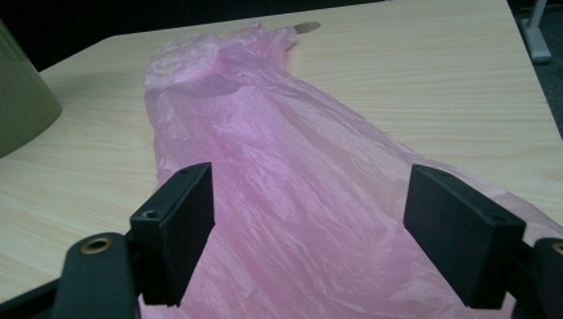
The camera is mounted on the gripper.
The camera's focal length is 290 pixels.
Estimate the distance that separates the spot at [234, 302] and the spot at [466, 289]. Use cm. approx. 10.3 cm
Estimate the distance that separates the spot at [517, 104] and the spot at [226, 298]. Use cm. approx. 23.6 cm
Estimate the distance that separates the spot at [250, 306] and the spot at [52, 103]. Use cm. approx. 41.0 cm
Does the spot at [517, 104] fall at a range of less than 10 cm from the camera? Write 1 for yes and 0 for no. 0
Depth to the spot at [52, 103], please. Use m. approx. 0.384 m
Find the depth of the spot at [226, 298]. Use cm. approx. 14.0 cm
